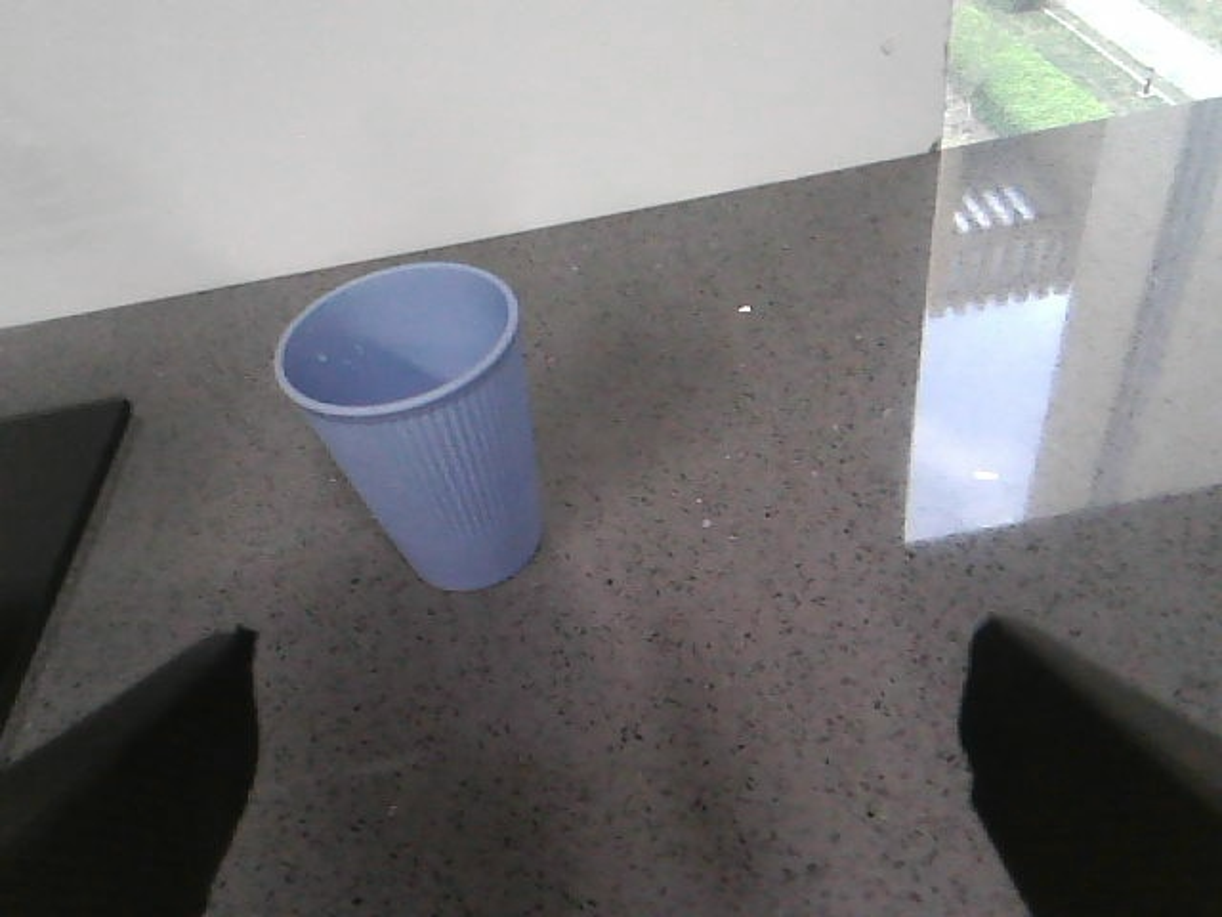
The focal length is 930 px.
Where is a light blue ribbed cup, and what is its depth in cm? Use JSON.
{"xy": [401, 363], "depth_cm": 35.1}
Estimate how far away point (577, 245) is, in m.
0.537
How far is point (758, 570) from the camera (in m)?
0.353
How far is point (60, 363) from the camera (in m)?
0.523
